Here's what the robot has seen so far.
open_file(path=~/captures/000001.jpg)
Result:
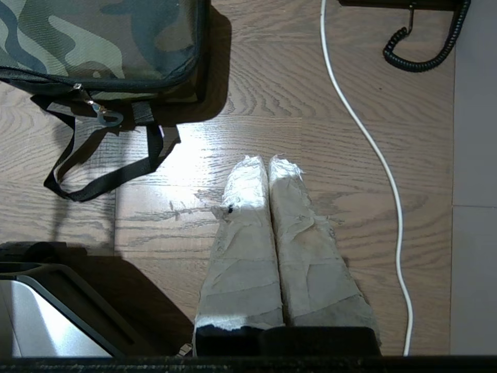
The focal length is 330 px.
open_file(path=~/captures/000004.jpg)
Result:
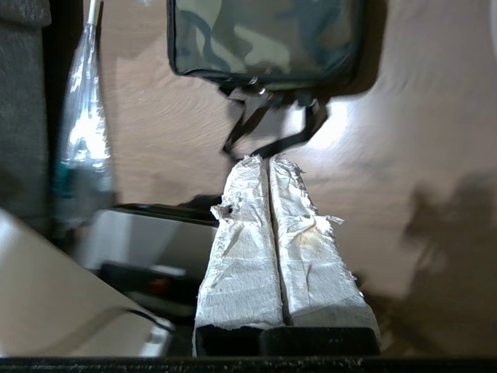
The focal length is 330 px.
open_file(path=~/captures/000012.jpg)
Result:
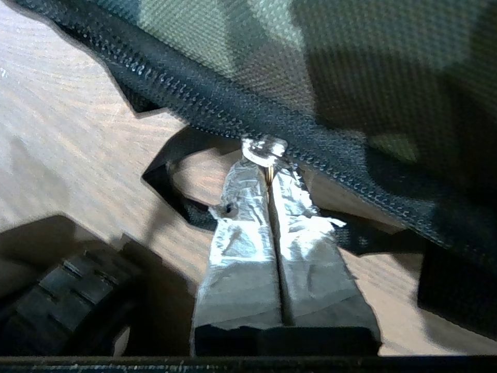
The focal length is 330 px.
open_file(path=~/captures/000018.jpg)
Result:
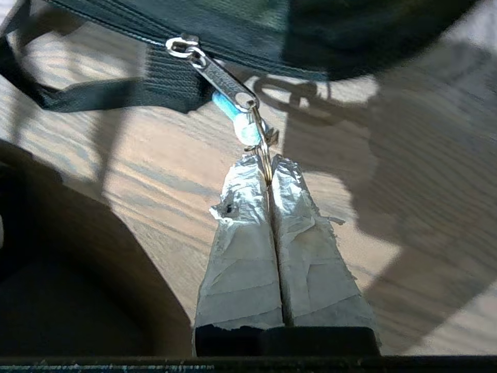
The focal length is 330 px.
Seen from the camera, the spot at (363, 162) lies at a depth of 28.6 cm.
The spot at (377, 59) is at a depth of 23.8 cm.
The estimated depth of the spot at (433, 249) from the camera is 31.6 cm.
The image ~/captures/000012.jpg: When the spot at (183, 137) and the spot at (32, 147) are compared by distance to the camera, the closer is the spot at (183, 137).
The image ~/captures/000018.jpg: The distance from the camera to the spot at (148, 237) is 38.5 cm.
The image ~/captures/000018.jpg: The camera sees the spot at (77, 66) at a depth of 29.1 cm.
